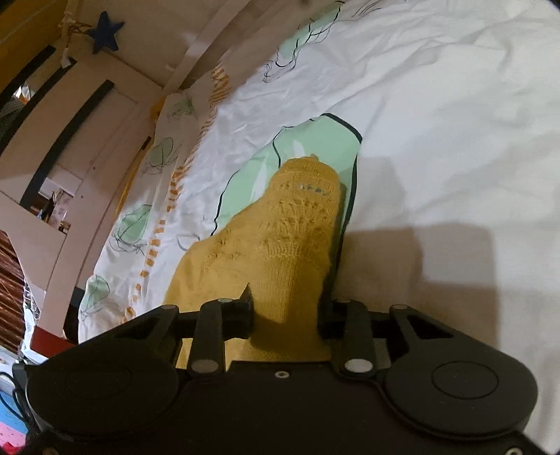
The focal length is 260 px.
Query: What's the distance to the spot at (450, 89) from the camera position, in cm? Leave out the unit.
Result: 11.7
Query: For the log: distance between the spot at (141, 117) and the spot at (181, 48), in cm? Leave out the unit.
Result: 35.4
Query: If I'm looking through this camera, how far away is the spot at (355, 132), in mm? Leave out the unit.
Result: 170
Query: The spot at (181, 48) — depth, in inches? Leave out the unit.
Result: 33.0
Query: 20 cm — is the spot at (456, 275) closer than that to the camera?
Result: yes
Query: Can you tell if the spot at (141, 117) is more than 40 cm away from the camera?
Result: yes
